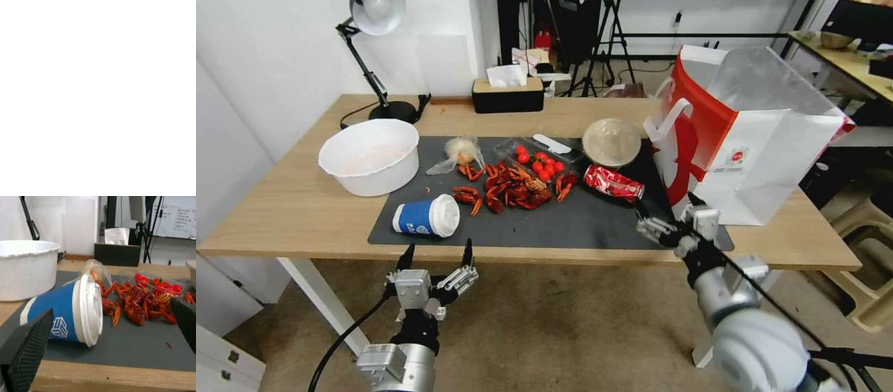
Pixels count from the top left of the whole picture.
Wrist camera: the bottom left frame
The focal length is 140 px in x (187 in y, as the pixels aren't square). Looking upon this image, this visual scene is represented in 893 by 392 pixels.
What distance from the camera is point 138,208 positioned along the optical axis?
1276mm

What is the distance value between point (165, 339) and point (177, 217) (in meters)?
2.568

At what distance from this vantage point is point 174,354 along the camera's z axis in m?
0.230

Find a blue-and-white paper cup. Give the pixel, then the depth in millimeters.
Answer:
[64,311], 202 millimeters

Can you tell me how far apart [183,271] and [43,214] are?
2.503ft

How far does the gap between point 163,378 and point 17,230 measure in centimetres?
84.8

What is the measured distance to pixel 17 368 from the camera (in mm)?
70

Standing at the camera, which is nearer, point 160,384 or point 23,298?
point 160,384

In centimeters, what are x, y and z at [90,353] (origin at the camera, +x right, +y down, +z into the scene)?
(-1.2, 7.1, 22.2)

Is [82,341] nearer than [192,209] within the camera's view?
Yes

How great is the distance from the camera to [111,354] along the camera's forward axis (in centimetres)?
22.3

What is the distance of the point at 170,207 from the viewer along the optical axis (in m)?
2.252

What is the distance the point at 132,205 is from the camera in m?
1.435

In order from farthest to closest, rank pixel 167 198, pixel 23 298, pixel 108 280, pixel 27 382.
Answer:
pixel 167 198 → pixel 108 280 → pixel 23 298 → pixel 27 382

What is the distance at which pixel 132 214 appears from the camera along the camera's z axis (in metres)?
1.487

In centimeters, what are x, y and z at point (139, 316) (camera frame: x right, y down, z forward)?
(8.6, 3.5, 28.8)

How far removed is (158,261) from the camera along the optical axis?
2733 mm

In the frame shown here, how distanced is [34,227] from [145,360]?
2.070ft
